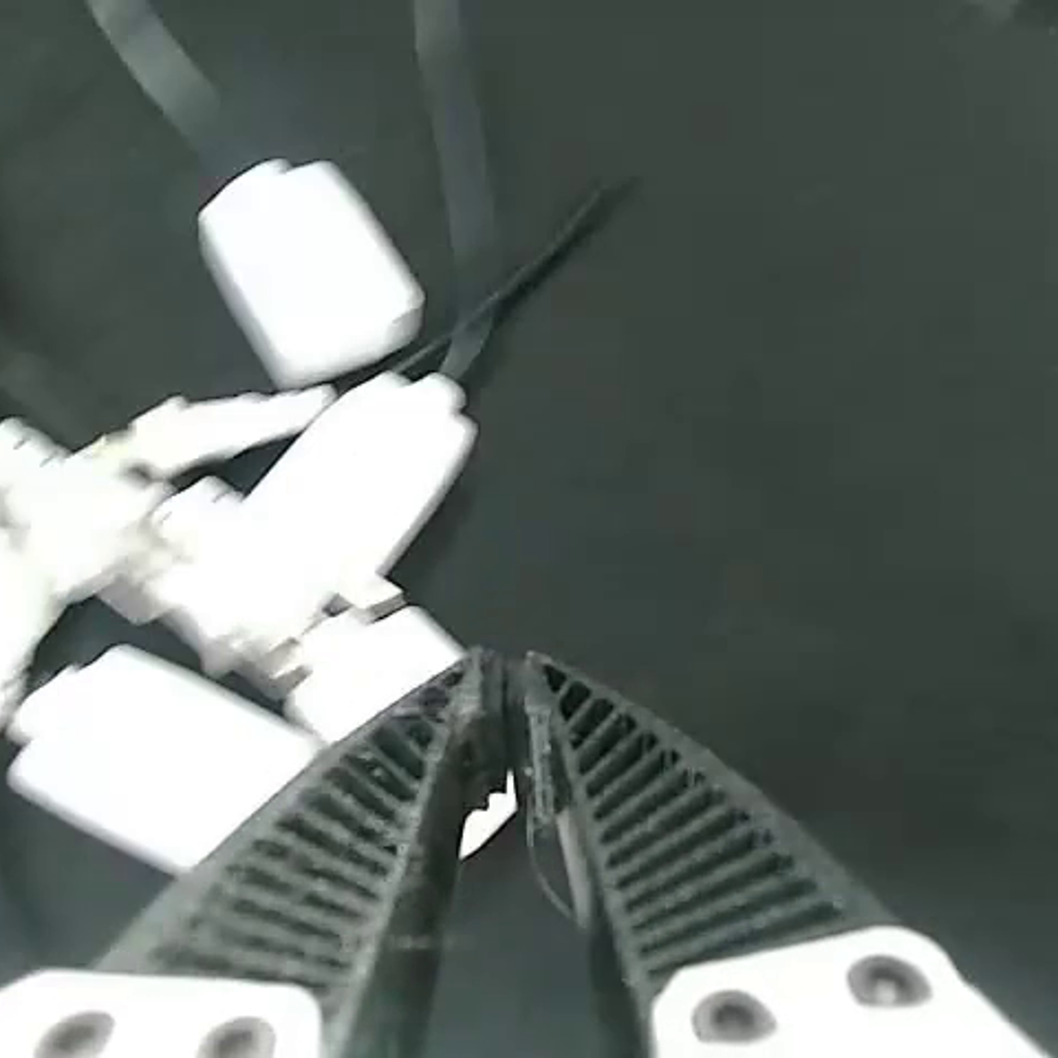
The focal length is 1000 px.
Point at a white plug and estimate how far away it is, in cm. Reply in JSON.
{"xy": [318, 287], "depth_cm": 23.0}
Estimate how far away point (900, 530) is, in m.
0.280
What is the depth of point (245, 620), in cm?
20.9
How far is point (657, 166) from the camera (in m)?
0.291
